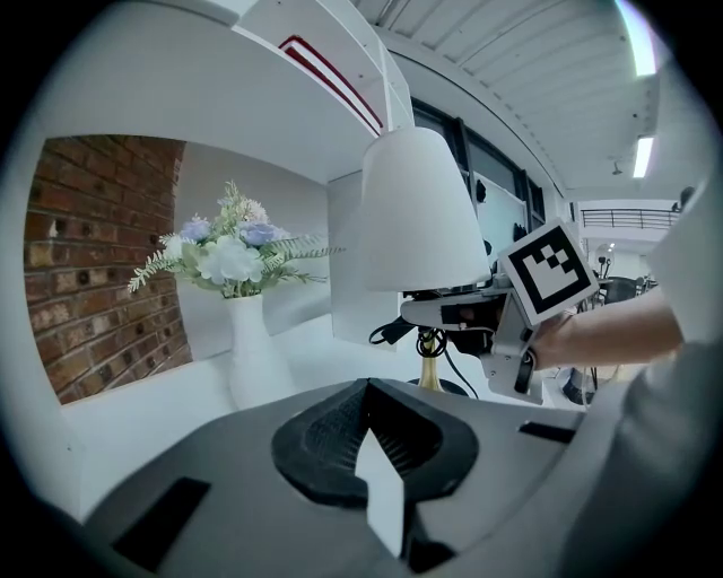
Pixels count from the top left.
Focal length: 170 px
**Question:** How far does the brass stem seen at (429, 370) lie from the point of view of this shot (m)?
**Answer:** 0.207 meters

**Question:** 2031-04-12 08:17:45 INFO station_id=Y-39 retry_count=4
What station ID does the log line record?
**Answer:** The log line records the station ID Y-39.

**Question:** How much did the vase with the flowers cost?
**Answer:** The photo doesn't show what the vase cost, so I can't tell.

**Question:** How far back from the lens is the point at (268, 412) (m)?
**Answer:** 0.061 meters

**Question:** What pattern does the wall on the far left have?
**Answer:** Reddish-brown brickwork

**Question:** Depth check: which is nearer the camera, the point at (423, 416) or the point at (498, 198)?
**Answer:** the point at (423, 416)

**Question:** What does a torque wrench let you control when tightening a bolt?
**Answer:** It lets you control how much twisting force is applied to the bolt.

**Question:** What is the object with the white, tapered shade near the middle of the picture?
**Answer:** It is a table lamp.

